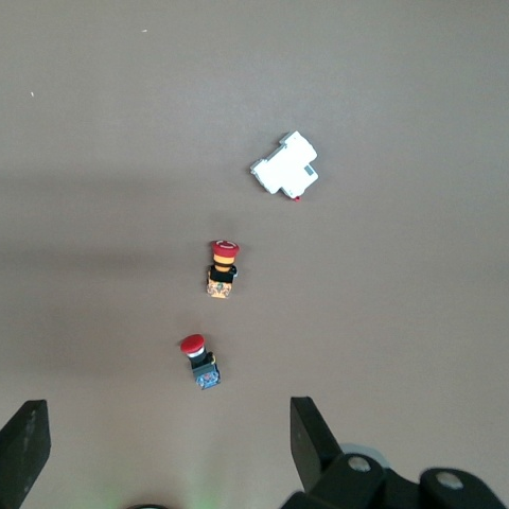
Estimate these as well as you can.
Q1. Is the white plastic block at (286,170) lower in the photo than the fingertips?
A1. No

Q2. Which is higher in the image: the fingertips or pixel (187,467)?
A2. The fingertips

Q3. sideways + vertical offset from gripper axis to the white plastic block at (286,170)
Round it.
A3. Right 5 inches and up 5 inches

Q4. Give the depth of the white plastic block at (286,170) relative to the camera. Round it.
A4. 21 inches

